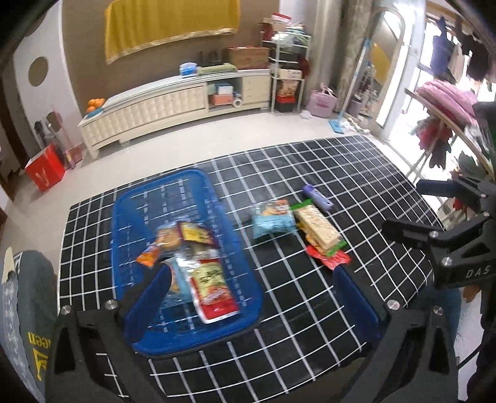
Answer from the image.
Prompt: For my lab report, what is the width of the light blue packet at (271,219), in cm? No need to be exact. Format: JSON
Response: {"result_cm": 8}

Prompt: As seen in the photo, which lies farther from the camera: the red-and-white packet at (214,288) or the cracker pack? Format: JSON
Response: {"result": "cracker pack"}

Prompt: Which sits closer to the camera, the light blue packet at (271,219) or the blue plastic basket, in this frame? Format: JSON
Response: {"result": "blue plastic basket"}

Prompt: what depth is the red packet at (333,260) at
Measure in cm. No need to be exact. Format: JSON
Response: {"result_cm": 34}

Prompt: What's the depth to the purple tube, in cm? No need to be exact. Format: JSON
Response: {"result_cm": 42}

